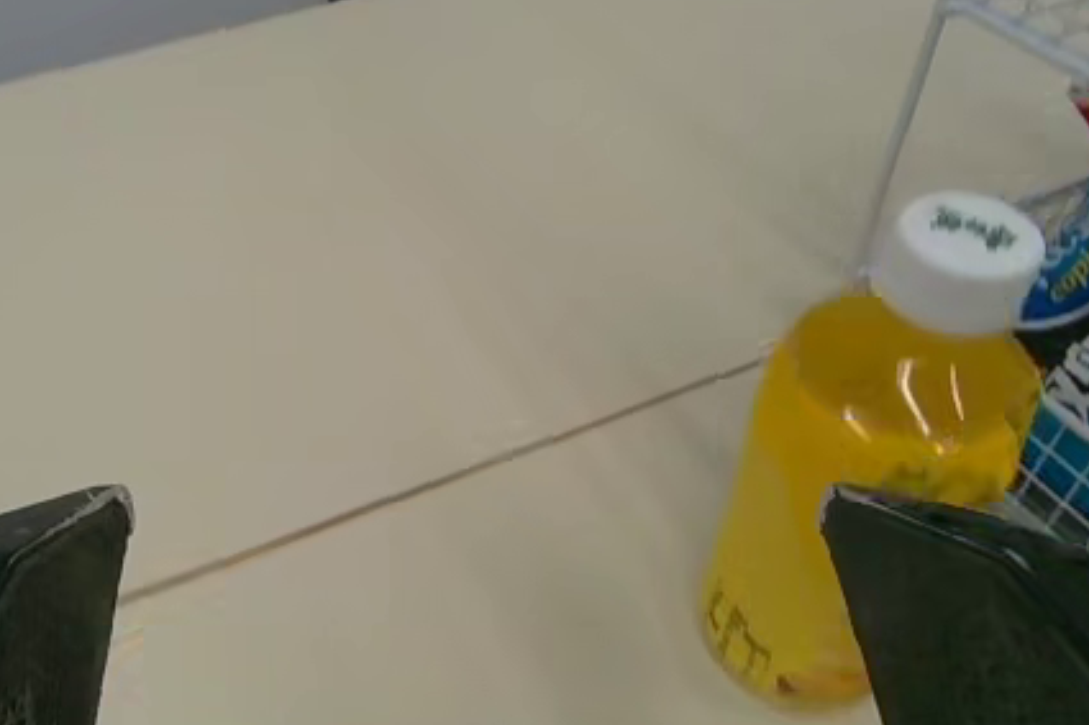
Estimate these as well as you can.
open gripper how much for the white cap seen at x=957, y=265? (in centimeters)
2.9 centimeters.
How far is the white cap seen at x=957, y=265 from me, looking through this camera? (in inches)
7.8 inches.
